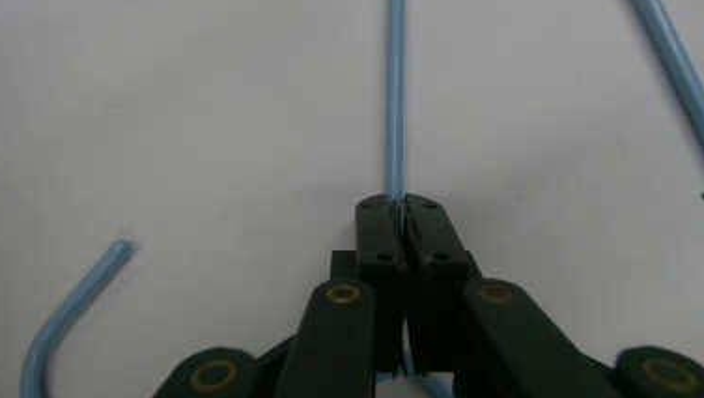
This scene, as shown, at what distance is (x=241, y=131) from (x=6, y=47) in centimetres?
7.3

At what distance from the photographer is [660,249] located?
0.347ft

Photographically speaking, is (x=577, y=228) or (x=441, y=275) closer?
(x=441, y=275)

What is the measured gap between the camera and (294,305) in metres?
0.108

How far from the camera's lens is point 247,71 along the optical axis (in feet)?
0.373

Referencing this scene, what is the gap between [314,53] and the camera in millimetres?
114

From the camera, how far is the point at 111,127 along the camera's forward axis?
0.372ft

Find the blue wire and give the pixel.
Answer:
[394,85]

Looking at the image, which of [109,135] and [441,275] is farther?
[109,135]

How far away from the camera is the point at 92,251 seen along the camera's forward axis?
11.0 centimetres

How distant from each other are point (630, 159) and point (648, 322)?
0.142 feet

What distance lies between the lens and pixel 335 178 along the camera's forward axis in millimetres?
110

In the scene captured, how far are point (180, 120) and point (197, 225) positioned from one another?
0.030 m

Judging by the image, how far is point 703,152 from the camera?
10.8cm

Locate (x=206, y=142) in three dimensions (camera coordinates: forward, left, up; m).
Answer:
(0.112, 0.040, 0.015)

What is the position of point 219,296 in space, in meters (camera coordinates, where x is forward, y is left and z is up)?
(0.108, 0.036, -0.026)

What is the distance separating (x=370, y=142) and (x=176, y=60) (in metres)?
0.060
